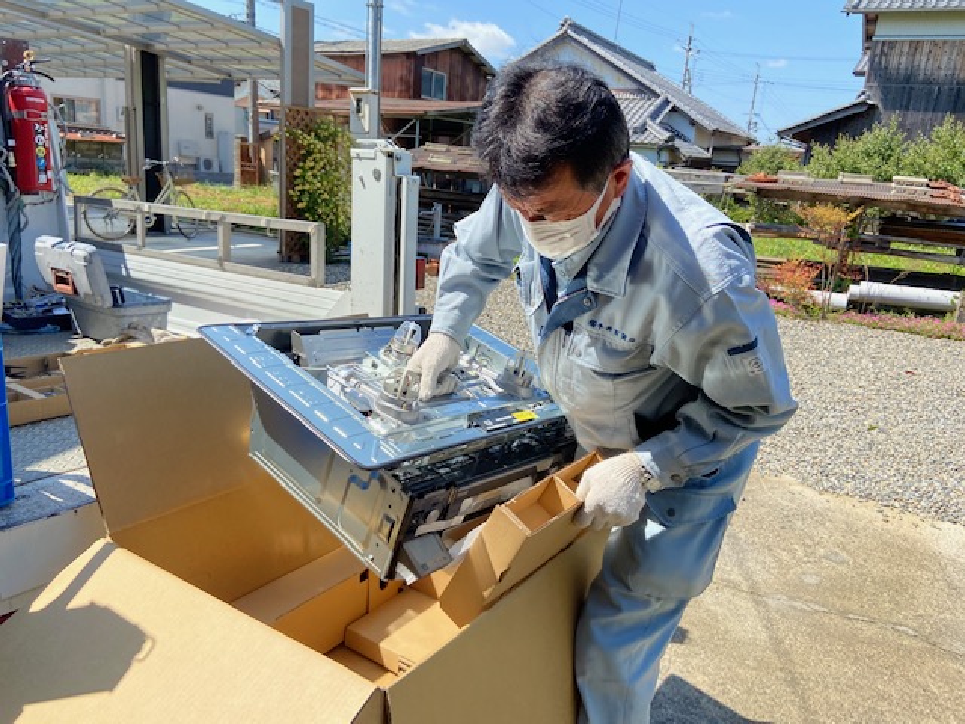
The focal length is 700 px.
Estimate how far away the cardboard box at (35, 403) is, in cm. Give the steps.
Opposite edges: (7, 403), (68, 397)
Actual size ≈ 21.7 cm
Size in pixels = √((68 − 7)² + (403 − 397)²) = 61 px
Depth = focal length × actual size / size in pixels = 700 × 21.7 / 61 = 249.0 cm
